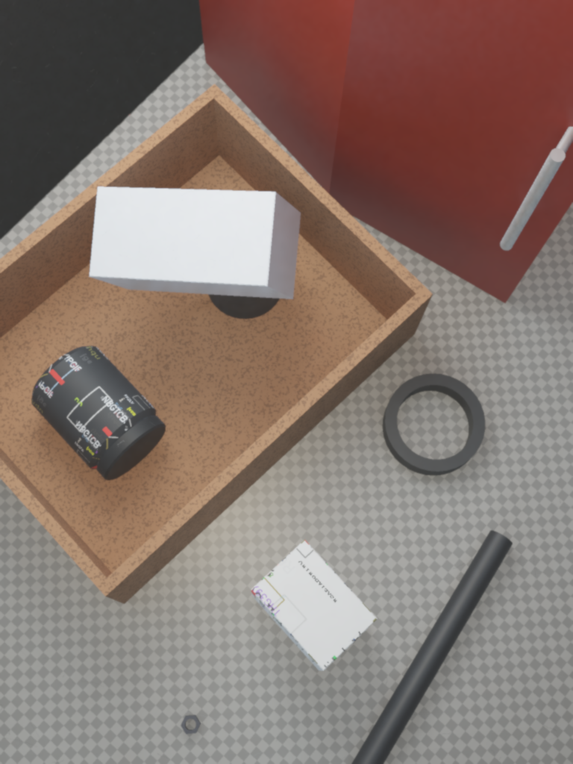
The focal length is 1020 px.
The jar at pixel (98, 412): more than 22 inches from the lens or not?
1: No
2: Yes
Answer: 2
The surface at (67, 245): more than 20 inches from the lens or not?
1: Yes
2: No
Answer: 1
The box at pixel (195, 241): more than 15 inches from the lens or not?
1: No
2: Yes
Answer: 2
